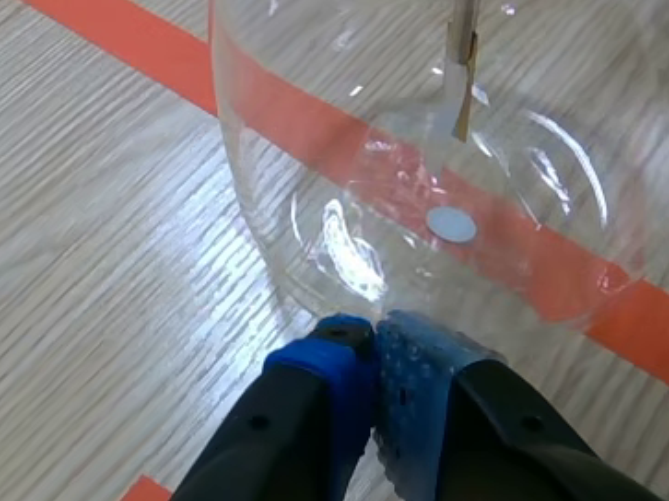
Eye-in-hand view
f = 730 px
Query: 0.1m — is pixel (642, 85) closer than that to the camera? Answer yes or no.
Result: No.
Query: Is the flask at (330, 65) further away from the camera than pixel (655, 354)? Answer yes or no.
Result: Yes.
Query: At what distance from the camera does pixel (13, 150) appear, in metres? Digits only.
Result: 0.203
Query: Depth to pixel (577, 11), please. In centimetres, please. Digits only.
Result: 21.1
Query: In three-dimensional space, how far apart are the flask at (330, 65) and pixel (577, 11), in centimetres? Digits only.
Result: 7.1
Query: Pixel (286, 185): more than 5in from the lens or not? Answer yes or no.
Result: Yes.
